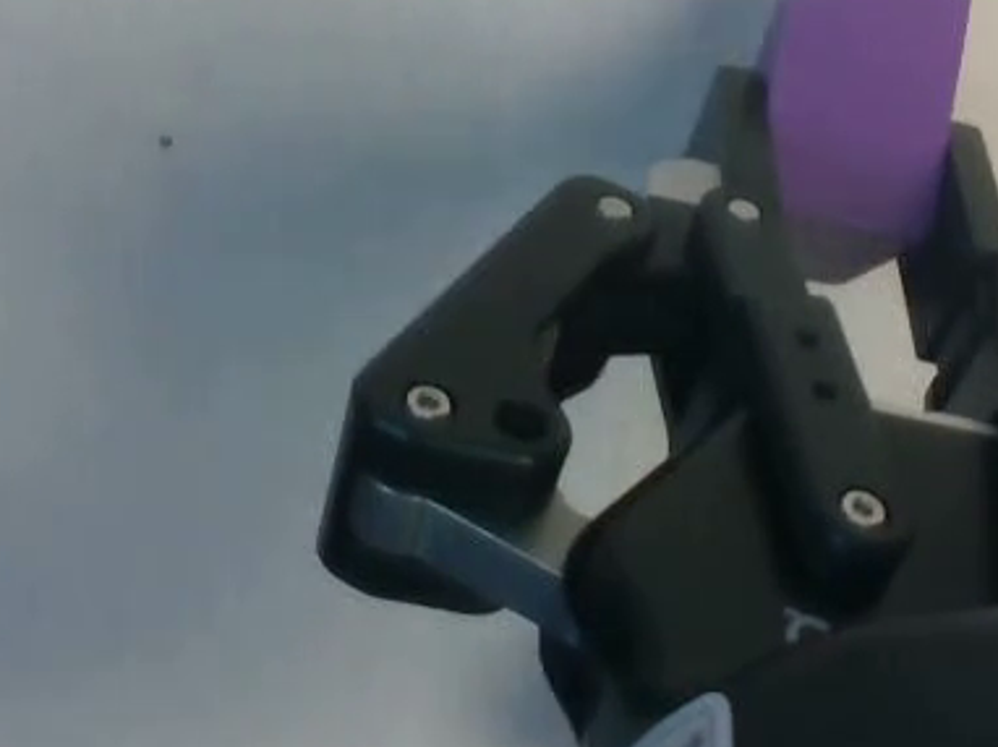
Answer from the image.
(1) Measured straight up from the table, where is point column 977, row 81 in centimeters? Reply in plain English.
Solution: Point column 977, row 81 is 0.0 cm above the table.
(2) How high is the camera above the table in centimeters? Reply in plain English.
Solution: The camera is 25.6 cm above the table.
